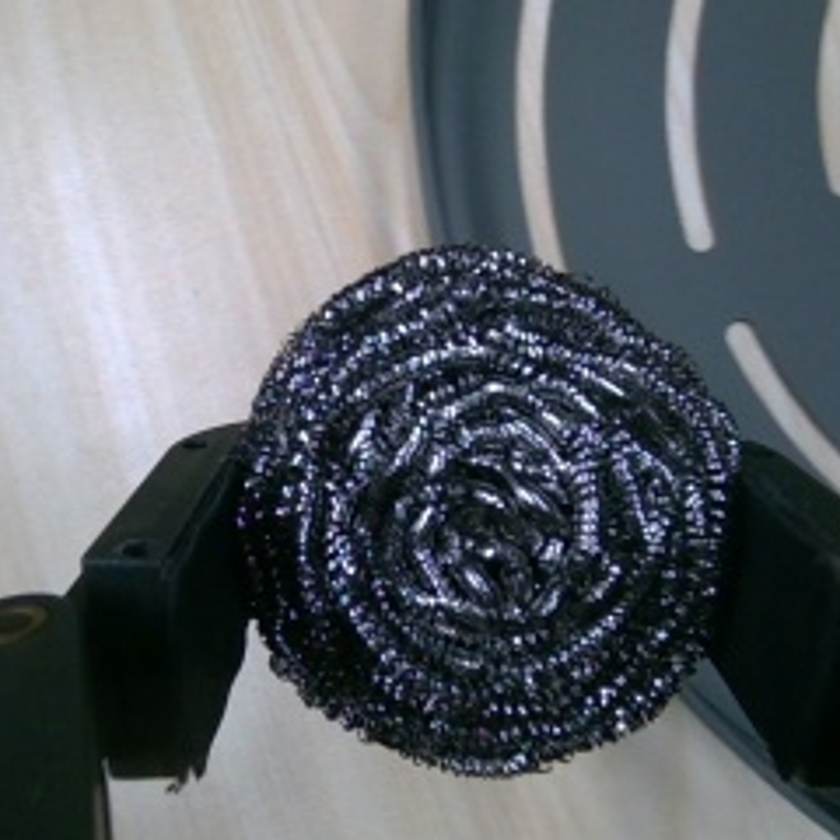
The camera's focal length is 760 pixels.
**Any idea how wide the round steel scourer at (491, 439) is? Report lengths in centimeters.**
~4.5 cm

